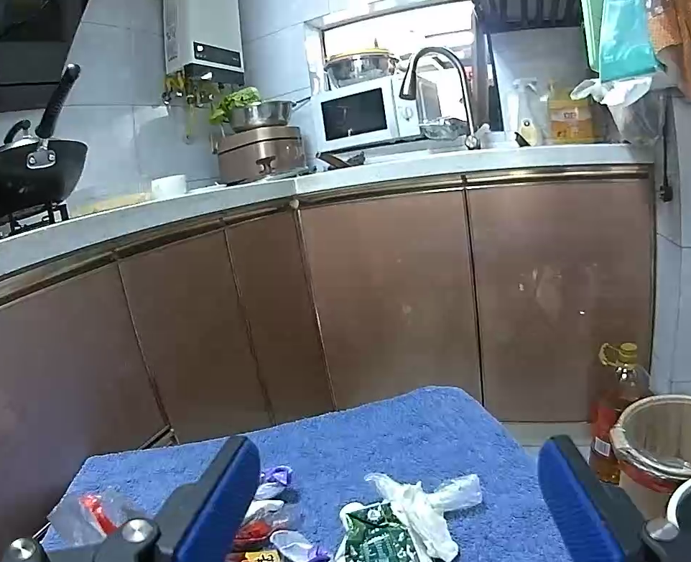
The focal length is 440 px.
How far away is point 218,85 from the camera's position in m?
1.579

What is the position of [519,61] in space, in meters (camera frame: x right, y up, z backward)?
(0.577, 0.783, -1.315)

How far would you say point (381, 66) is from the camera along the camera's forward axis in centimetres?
158.2

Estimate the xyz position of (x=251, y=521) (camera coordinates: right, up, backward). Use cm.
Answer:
(-9.3, -21.9, -35.9)

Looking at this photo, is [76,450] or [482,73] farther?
[482,73]

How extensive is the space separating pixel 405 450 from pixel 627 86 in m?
0.680

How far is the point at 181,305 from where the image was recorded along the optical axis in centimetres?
77.7

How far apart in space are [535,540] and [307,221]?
98.9cm

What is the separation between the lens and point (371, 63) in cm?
157.8

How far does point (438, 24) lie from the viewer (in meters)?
1.553

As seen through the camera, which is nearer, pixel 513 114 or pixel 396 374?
pixel 396 374

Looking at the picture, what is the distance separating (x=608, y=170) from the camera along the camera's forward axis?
841 mm

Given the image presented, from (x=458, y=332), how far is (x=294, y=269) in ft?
1.489

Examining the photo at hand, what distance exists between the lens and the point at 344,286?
3.860 ft

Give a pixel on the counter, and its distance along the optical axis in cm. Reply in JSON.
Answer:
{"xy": [333, 182], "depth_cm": 110.8}

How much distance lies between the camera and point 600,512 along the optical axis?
71mm

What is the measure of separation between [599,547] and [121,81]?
5.245ft

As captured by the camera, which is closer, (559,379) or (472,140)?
(559,379)
